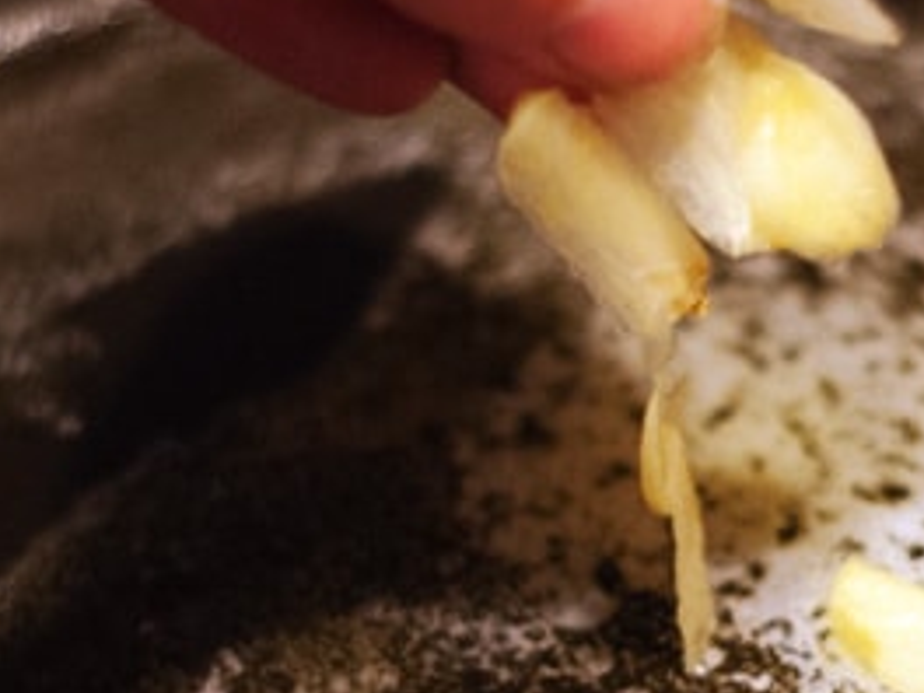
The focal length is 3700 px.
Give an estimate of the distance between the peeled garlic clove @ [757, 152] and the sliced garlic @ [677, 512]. 2.8 centimetres.
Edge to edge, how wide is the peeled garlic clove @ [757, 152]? 1.4 centimetres.
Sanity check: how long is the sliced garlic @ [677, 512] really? 2.2 centimetres.
